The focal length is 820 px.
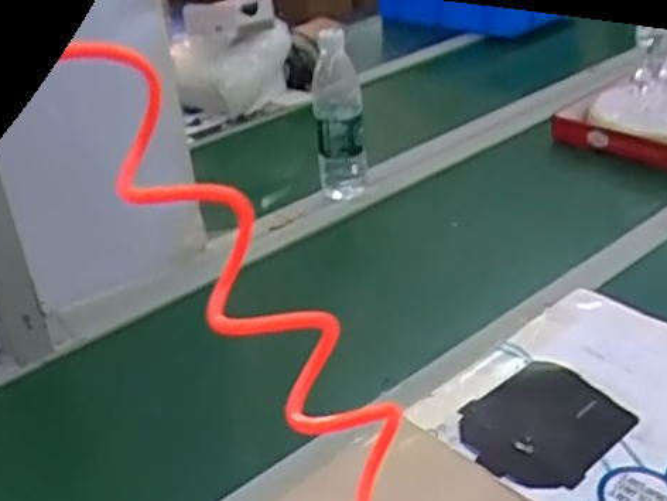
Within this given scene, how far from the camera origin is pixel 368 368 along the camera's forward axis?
1254mm

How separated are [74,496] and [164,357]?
0.232m

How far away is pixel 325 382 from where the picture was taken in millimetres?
1285

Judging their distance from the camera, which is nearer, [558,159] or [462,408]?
[462,408]

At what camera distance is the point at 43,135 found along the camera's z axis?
1.174 m

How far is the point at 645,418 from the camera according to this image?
717mm

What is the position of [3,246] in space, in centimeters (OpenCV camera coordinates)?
(-32.8, -0.4, 81.0)

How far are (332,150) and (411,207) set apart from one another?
0.131m

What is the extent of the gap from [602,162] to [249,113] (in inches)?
23.74

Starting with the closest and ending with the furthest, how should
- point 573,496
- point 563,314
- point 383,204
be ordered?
point 573,496, point 563,314, point 383,204

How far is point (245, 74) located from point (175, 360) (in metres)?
0.695

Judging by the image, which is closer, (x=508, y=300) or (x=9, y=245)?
(x=9, y=245)

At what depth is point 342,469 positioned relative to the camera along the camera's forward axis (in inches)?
26.01

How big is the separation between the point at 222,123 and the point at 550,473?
37.49 inches

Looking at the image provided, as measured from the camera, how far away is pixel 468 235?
112.8 centimetres

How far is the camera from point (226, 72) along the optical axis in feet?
4.593

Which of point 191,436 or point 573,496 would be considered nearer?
point 573,496

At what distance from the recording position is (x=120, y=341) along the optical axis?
87.4 centimetres

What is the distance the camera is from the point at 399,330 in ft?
3.987

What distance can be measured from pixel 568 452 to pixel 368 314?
560mm

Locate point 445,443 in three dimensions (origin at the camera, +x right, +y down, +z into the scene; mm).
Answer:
(97, 167, 712)

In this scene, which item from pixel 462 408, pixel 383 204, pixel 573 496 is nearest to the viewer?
pixel 573 496

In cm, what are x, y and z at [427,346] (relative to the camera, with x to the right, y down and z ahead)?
(13.9, 14.2, 121.8)
